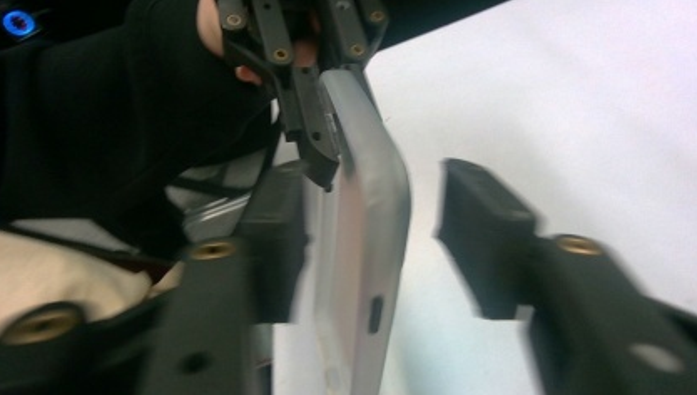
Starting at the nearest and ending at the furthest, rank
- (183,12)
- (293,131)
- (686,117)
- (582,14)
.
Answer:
(293,131), (183,12), (686,117), (582,14)

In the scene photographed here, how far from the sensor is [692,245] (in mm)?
209

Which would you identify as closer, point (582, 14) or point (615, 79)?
point (615, 79)

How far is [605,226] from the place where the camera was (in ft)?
0.767

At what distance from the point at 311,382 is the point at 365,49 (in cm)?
20.1

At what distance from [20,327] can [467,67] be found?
0.431 metres

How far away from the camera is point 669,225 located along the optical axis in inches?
8.70

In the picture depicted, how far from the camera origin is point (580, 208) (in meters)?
0.249

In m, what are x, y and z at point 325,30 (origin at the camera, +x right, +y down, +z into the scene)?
(-0.011, -0.077, 0.167)

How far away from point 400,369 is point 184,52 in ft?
0.800

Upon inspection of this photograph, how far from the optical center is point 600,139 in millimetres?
281

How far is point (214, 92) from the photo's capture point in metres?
0.248

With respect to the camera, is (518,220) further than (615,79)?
No

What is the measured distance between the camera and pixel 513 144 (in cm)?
30.9

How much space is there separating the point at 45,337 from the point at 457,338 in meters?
0.207

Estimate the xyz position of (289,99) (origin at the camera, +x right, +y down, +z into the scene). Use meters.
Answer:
(-0.022, -0.037, 0.137)

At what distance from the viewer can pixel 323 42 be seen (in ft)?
0.561
